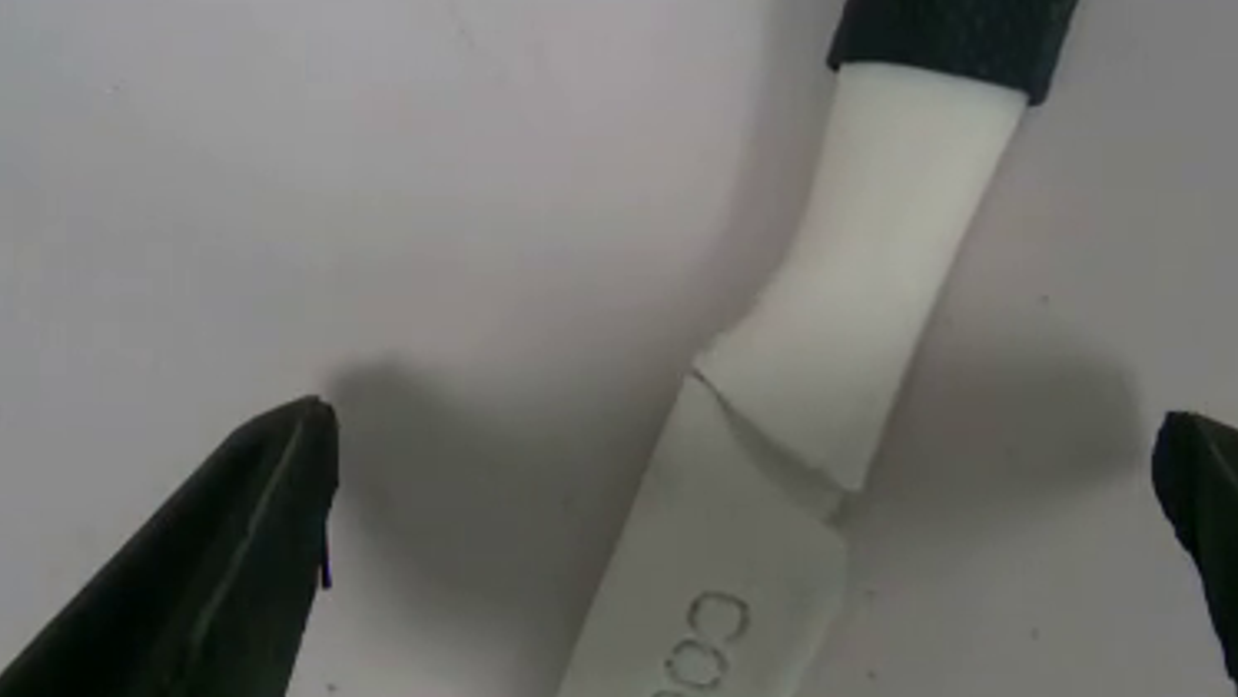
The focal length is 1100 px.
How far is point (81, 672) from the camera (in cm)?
8.3
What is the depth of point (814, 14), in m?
0.132
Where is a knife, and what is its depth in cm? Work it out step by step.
Location: (725, 579)
Edge pixels: (676, 404), (864, 480)
Apparent size = sqrt((864 - 676)^2 + (480 - 404)^2) = 203 px
Real size: about 2.5 cm
Distance = focal length * real size / apparent size = 1100 * 2.5 / 203 = 13.5 cm
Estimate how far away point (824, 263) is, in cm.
13.0
